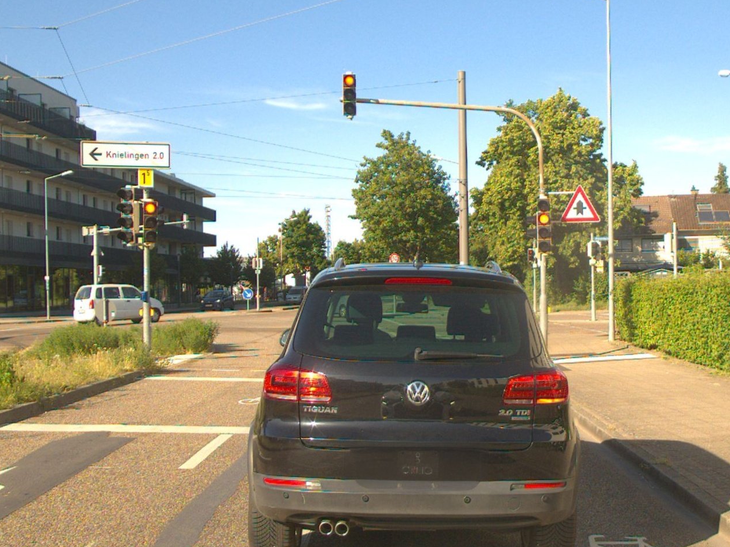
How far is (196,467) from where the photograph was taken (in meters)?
8.07

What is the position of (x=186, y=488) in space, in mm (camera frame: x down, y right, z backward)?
(1567, -1362, -7271)

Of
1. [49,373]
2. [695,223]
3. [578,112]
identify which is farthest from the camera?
[695,223]

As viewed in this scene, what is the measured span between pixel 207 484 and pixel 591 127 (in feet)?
146

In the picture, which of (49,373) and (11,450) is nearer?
(11,450)

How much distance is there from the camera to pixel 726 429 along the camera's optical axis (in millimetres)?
9199

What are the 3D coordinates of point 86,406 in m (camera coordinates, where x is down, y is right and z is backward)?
(1.61, -3.53, -12.17)

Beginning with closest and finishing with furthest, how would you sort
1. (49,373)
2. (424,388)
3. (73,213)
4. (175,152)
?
(424,388)
(49,373)
(175,152)
(73,213)

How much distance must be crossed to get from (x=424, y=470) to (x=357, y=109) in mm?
15505

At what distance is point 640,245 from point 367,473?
68.6 meters

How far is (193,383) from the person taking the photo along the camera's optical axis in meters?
15.1

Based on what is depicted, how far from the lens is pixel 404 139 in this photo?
69.8m

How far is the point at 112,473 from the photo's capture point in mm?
7856

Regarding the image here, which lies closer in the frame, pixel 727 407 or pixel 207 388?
pixel 727 407

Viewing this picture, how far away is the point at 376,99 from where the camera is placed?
19.7 meters

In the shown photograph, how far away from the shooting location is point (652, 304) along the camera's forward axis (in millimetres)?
19656

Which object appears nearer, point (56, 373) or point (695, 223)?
point (56, 373)

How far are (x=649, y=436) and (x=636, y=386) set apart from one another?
4.39 metres

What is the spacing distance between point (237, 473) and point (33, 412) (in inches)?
179

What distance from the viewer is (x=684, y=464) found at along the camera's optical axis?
7499mm

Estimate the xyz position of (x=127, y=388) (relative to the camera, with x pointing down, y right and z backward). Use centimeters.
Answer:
(163, -353, -1424)

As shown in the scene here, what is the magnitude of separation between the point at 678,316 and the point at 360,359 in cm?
1416

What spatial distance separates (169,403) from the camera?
12569mm
